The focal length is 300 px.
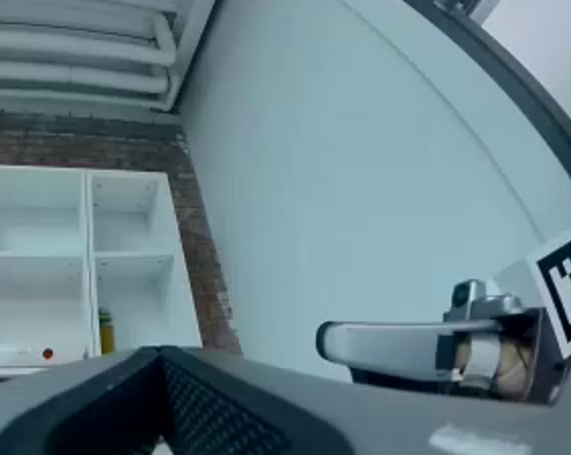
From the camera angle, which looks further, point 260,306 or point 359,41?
point 260,306

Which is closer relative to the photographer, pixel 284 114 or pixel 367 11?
pixel 367 11

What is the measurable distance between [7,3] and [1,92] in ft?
1.656

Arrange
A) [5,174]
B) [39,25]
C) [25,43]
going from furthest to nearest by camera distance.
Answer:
[39,25]
[25,43]
[5,174]

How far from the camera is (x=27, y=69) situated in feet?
2.930

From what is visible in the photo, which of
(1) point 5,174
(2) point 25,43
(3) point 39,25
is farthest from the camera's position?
(3) point 39,25

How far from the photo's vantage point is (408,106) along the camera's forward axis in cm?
74.8

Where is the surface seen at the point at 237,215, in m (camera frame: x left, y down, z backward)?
(0.196, -0.051, -1.310)

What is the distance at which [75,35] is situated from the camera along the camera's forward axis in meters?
1.156

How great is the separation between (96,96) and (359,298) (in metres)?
1.410

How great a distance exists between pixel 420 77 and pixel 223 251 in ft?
3.326

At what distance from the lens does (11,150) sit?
0.959 meters

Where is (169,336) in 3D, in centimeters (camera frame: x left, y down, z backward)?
(36.7, 38.1, -96.5)

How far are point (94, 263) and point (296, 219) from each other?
65.9 cm

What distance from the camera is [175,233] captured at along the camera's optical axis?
3.120 ft

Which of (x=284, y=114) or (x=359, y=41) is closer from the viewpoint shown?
(x=359, y=41)

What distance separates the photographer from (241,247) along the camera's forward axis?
1289 millimetres

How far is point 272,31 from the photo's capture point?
1070 mm

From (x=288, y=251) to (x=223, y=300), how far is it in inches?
16.54

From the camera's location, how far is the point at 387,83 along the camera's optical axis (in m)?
0.775

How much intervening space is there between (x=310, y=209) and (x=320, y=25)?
0.576 m

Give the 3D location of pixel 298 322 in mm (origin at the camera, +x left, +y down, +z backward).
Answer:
(-53, 316, -1062)

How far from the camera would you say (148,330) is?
96.3 cm
